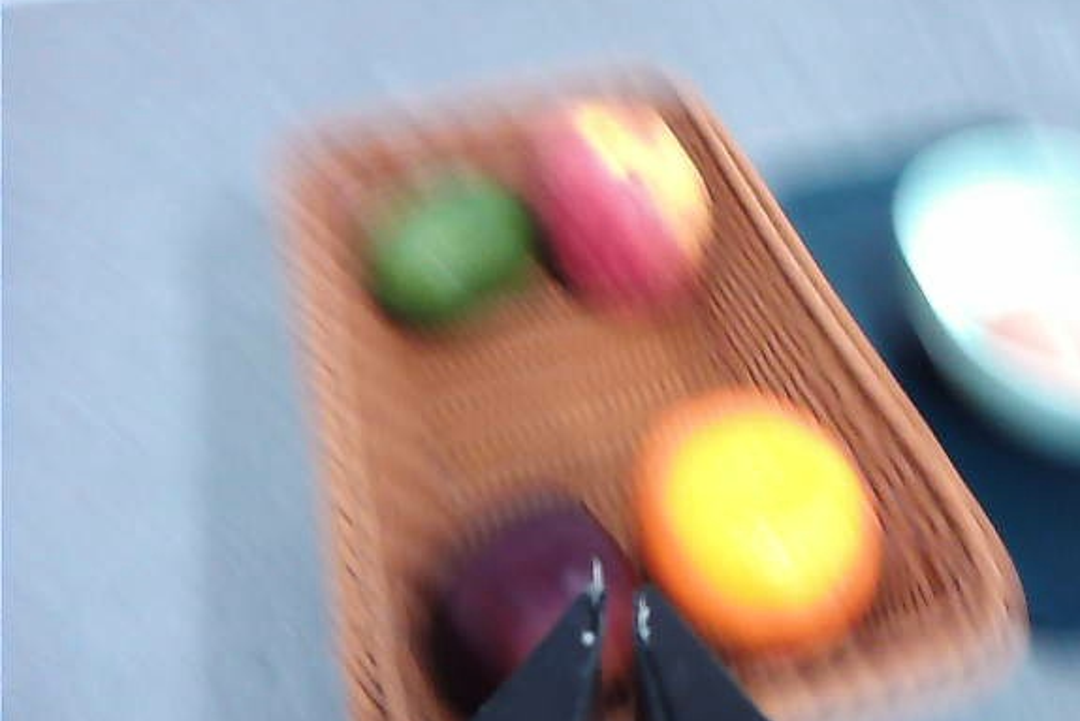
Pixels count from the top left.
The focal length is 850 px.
Counting sideways only, which of the orange seen at <759, 524> or the green lime-like fruit seen at <454, 245> sits farther from the left side of the frame?
=> the orange
Would a robot be mistaken if it reported that the orange seen at <759, 524> appears right of the green lime-like fruit seen at <454, 245> in the camera image?
=> no
Suppose the wrist-camera picture is spun 180 degrees. Of the green lime-like fruit seen at <454, 245> or the orange seen at <759, 524>, which ends up closer to the image's top?
=> the orange
